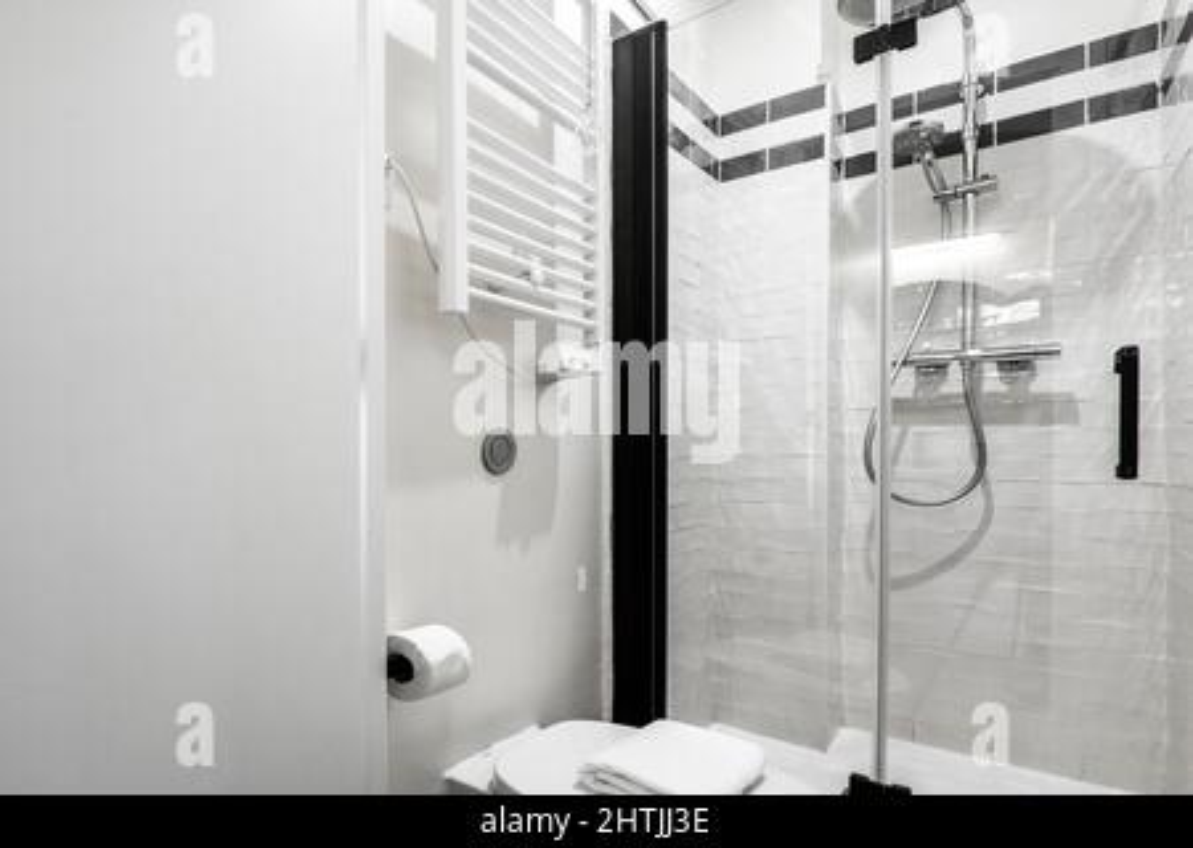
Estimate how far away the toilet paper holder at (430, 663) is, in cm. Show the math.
Edges: (386, 663), (473, 663)
True size ≈ 14.1 cm
Size in the image = 473 - 386 = 87 px
Focal length ≈ 690 px
Distance from the camera = focal length × true size / size in the image = 690 × 14.1 / 87 = 111.8 cm
